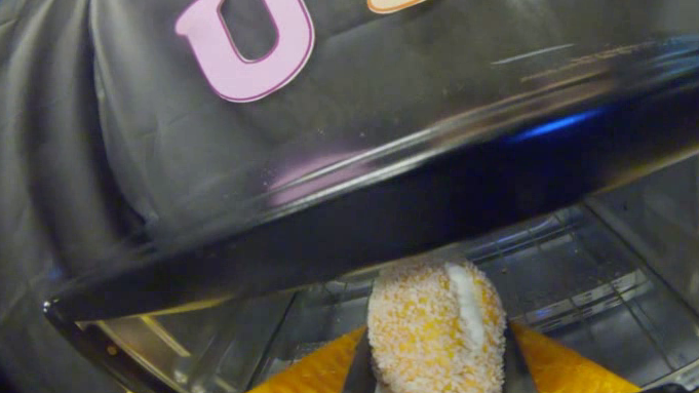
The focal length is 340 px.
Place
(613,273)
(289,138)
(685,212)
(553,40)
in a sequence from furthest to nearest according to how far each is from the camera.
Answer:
(289,138) > (553,40) > (613,273) > (685,212)

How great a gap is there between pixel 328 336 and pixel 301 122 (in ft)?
1.43

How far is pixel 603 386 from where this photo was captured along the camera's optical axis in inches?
2.52

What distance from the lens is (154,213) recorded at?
2.507ft

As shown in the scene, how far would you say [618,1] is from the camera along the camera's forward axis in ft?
1.08

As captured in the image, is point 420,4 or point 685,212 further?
point 420,4

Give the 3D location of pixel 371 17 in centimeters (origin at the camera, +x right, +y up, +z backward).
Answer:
(1.5, 32.4, -46.7)

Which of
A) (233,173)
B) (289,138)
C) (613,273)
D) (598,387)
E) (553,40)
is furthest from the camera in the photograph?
(233,173)

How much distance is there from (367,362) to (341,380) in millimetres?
20

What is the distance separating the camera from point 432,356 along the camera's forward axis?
0.341 feet

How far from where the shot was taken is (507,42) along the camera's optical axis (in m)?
0.43

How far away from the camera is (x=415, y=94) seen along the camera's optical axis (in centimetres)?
50.7

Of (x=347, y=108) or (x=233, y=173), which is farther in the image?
(x=233, y=173)

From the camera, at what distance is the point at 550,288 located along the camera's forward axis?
198mm

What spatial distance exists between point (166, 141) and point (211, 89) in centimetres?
18.7

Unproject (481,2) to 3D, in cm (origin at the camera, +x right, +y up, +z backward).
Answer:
(18.0, 34.9, -40.9)

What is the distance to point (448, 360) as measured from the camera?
10.1 centimetres

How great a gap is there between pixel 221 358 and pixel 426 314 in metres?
0.13

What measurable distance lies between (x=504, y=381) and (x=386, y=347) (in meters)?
0.05

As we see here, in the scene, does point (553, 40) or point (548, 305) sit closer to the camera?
point (548, 305)

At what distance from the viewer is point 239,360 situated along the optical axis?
0.17 meters

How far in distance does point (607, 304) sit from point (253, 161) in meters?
0.62

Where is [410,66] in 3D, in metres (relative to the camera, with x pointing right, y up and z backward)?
(0.085, 0.236, -0.488)
